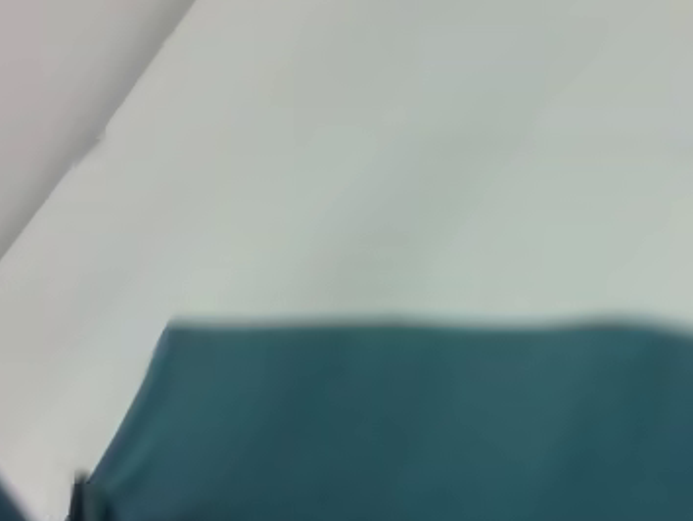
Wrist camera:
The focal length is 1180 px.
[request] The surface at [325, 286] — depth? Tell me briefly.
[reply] The camera sees the surface at [325, 286] at a depth of 0.651 m.
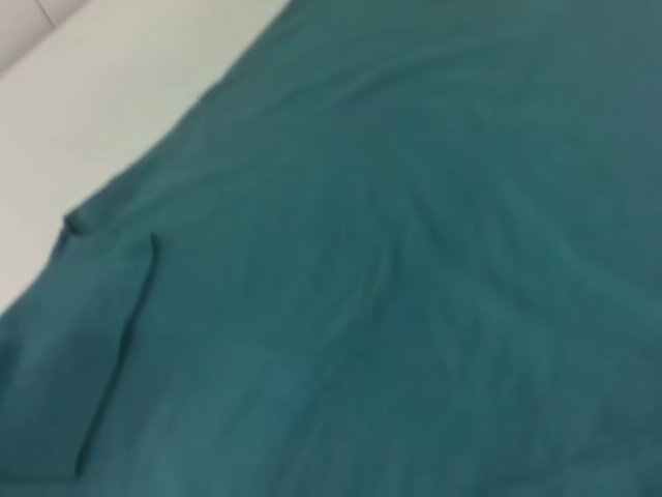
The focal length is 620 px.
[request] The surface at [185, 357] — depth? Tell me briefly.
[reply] The camera sees the surface at [185, 357] at a depth of 0.392 m.
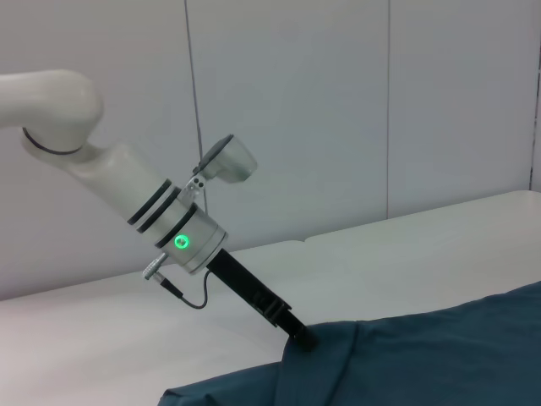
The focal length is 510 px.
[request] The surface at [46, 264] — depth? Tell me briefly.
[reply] The camera sees the surface at [46, 264] at a depth of 0.826 m.
